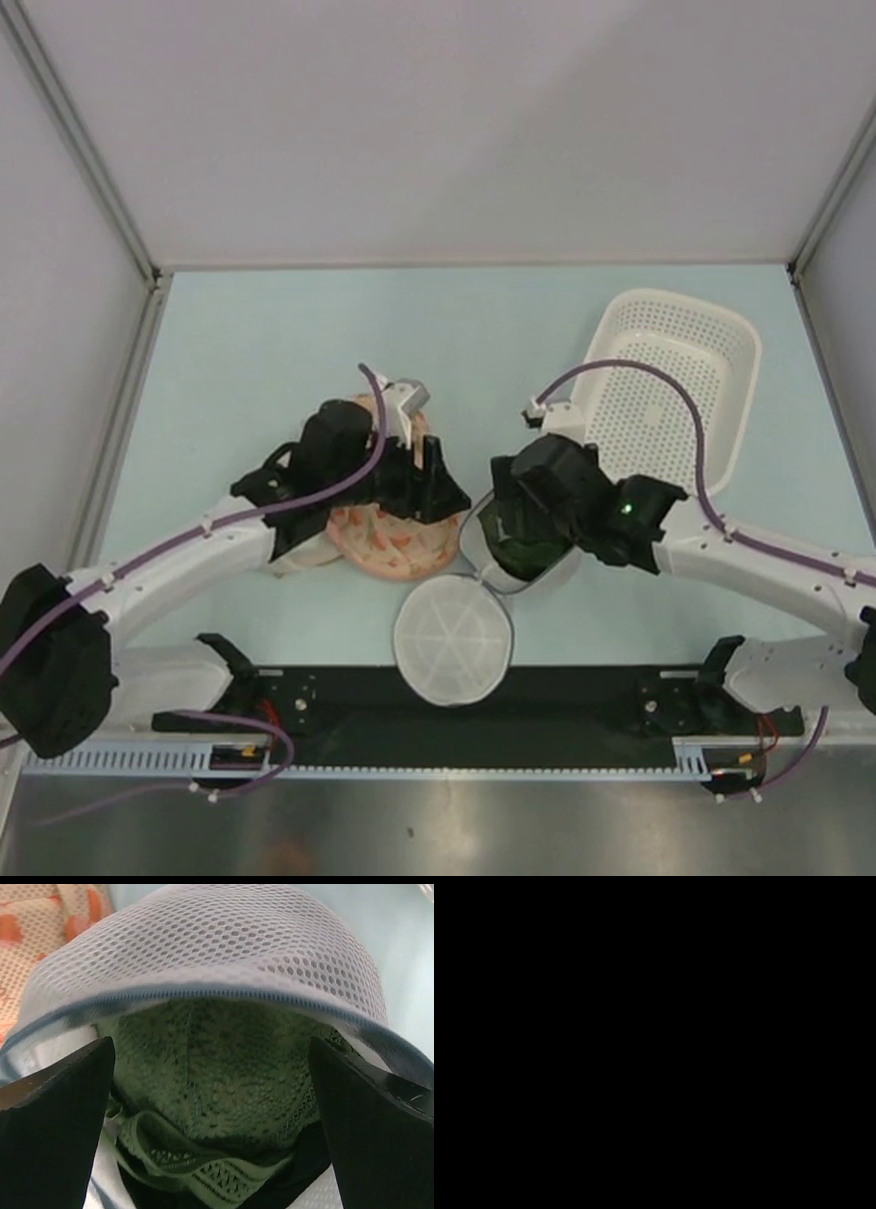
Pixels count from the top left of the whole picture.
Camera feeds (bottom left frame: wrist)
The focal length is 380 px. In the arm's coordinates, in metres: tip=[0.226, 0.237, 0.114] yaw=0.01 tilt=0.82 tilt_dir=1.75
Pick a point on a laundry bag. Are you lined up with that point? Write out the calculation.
Laundry bag: at (209, 934)
Spot straight below the gripper: (240, 1017)
Error right in the image ≈ 0.004 m
Error up in the image ≈ 0.042 m
Image right, in the arm's axes = (cos(yaw), sin(yaw)) = (cos(0.01), sin(0.01)) = (1.000, 0.010)
Image up, in the arm's axes = (-sin(yaw), cos(yaw)) = (-0.010, 1.000)
Move = error right × image right + error up × image up = 0.004 × (1.000, 0.010) + 0.042 × (-0.010, 1.000) = (0.004, 0.042) m
Target = tip + move = (0.226, 0.237) + (0.004, 0.042) = (0.230, 0.279) m
Length of the move = √(0.004² + 0.042²) = 0.042 m
Lined up (within 0.02 m)? 0.042 ≥ 0.02, so no
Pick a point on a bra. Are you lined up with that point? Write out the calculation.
Bra: at (219, 1069)
Spot straight below the gripper: (240, 1017)
Error right in the image ≈ 0.002 m
Error up in the image ≈ -0.012 m
Image right, in the arm's axes = (cos(yaw), sin(yaw)) = (cos(0.01), sin(0.01)) = (1.000, 0.010)
Image up, in the arm's axes = (-sin(yaw), cos(yaw)) = (-0.010, 1.000)
Move = error right × image right + error up × image up = 0.002 × (1.000, 0.010) + (-0.012) × (-0.010, 1.000) = (0.002, -0.012) m
Target = tip + move = (0.226, 0.237) + (0.002, -0.012) = (0.228, 0.225) m
Length of the move = √(0.002² + (-0.012)²) = 0.012 m
Lined up (within 0.02 m)? 0.012 < 0.02, so yes
